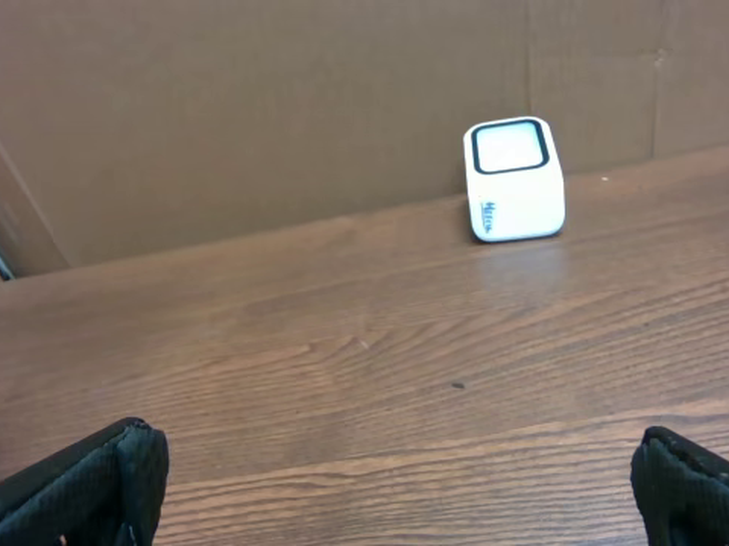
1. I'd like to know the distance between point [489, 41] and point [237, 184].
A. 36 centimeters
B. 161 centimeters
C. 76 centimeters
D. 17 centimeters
A. 36 centimeters
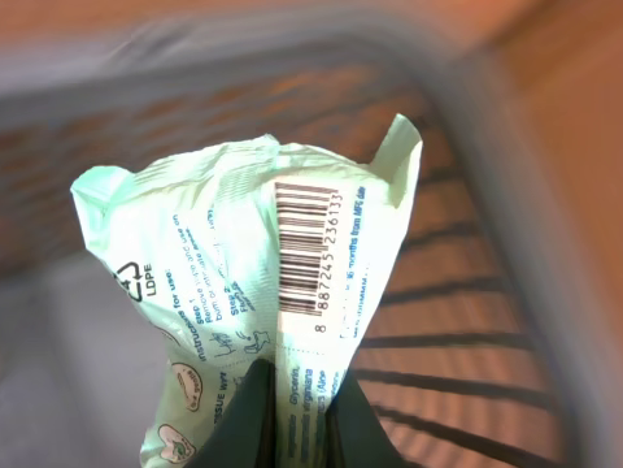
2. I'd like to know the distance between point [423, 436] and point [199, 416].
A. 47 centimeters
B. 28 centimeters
A. 47 centimeters
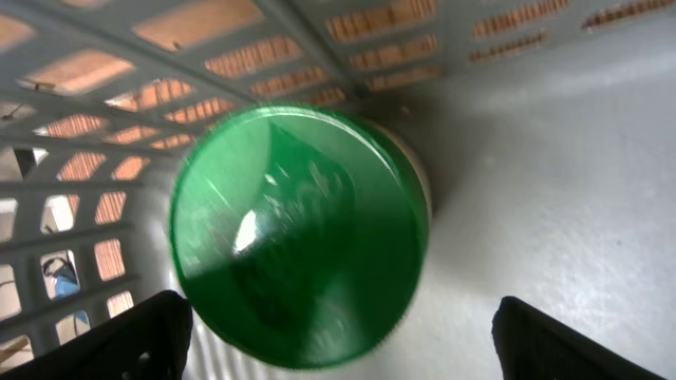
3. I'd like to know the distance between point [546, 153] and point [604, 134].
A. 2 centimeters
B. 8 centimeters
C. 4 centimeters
A. 2 centimeters
